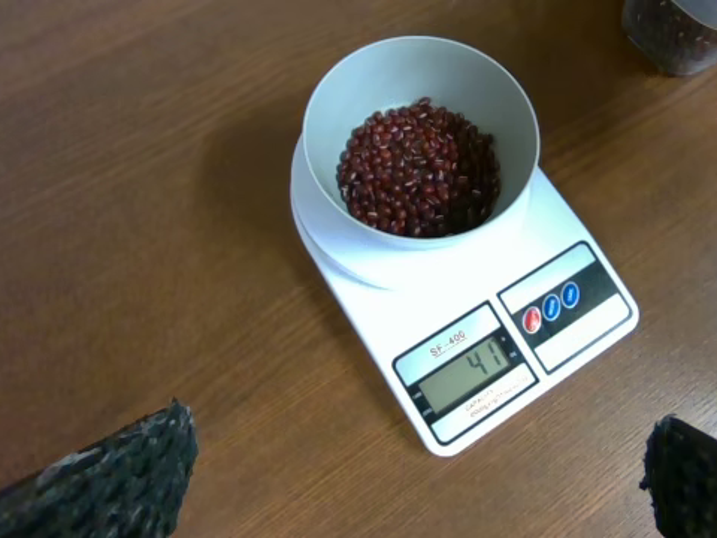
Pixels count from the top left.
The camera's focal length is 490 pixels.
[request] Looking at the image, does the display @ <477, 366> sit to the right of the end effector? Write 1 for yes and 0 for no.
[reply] 1
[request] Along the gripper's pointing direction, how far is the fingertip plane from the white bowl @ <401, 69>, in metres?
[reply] 0.227 metres
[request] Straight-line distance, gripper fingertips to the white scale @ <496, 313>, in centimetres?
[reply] 19.4 centimetres
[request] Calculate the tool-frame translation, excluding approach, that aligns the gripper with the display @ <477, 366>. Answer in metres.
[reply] right by 0.028 metres / down by 0.100 metres
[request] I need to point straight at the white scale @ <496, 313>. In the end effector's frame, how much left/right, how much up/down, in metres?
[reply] right by 0.040 metres / down by 0.076 metres
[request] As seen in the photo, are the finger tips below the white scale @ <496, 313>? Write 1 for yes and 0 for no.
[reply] 1
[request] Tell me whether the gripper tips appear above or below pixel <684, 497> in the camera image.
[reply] above
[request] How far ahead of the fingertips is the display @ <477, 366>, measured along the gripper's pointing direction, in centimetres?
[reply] 15.4 centimetres
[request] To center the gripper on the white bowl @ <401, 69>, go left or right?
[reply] left
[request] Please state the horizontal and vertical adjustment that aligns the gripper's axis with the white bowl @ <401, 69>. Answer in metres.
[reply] left by 0.016 metres / up by 0.053 metres
